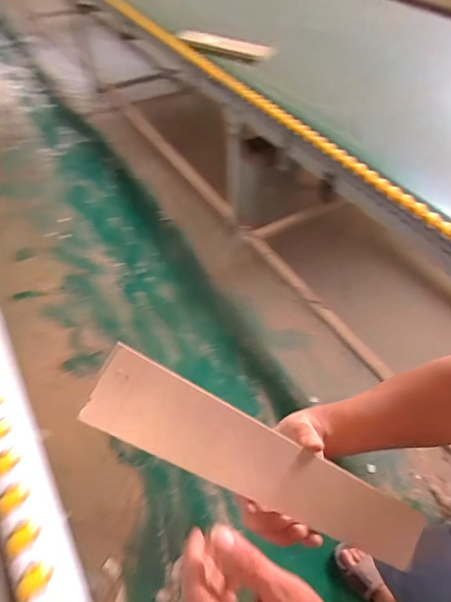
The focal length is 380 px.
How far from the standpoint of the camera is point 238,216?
1659mm

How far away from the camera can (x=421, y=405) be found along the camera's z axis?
0.459 metres

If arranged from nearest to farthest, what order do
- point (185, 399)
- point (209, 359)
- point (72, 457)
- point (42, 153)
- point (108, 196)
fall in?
point (185, 399)
point (72, 457)
point (209, 359)
point (108, 196)
point (42, 153)

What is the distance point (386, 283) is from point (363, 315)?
0.667 ft

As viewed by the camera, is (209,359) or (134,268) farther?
(134,268)

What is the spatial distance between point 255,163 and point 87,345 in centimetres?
102.0

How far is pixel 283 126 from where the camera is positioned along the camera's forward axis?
3.585 ft

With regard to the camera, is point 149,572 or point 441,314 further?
point 441,314

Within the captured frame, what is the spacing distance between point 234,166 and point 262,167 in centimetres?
12.0

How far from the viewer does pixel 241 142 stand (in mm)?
1409

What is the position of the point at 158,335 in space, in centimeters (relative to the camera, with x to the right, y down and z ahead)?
(-28.3, 14.5, 160.9)

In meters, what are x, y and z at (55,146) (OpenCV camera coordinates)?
(-1.120, -1.018, 2.527)

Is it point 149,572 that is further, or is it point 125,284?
point 125,284

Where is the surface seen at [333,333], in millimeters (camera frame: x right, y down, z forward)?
(468, 141, 1660)

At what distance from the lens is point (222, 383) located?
1514 millimetres

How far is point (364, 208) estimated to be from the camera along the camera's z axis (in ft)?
3.209

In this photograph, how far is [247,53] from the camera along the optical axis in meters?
1.466

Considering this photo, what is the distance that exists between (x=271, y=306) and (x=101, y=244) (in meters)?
0.964

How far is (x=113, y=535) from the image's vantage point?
3.991 ft

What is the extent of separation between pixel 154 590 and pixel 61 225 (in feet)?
5.505

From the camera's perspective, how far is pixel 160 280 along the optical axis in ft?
5.858

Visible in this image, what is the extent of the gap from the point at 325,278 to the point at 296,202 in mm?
374

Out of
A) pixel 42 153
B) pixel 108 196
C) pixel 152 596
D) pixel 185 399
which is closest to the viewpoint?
pixel 185 399
